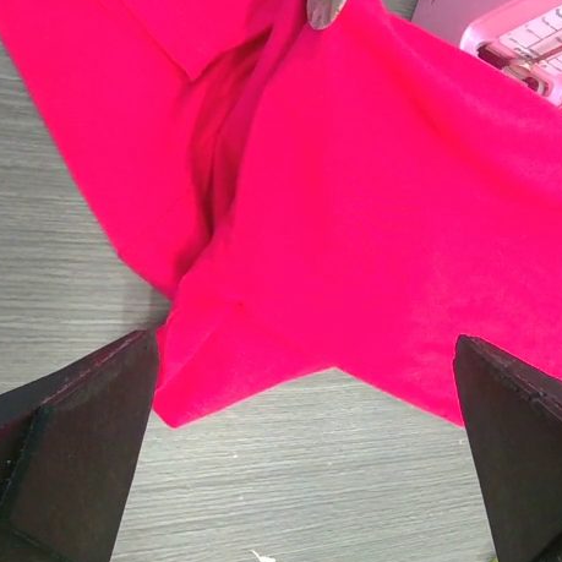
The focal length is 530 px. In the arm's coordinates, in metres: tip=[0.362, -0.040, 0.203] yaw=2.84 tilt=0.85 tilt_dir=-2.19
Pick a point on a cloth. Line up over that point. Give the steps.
Cloth: at (365, 206)
Where the gripper would land: (215, 289)
Error right in the image ~ 0.084 m
Error up in the image ~ 0.046 m
Image right, in the arm's axes = (cos(yaw), sin(yaw)) = (cos(2.84), sin(2.84)) = (-0.955, 0.297)
Image up, in the arm's axes = (-sin(yaw), cos(yaw)) = (-0.297, -0.955)
Move = error right * image right + error up * image up = 0.084 * (-0.955, 0.297) + 0.046 * (-0.297, -0.955) = (-0.094, -0.019) m
Goal = tip + move = (0.362, -0.040) + (-0.094, -0.019) = (0.268, -0.059) m
Distance to move = sqrt((-0.094)**2 + (-0.019)**2) = 0.096 m
Already lined up (within 0.02 m)? 0.096 >= 0.02, so no
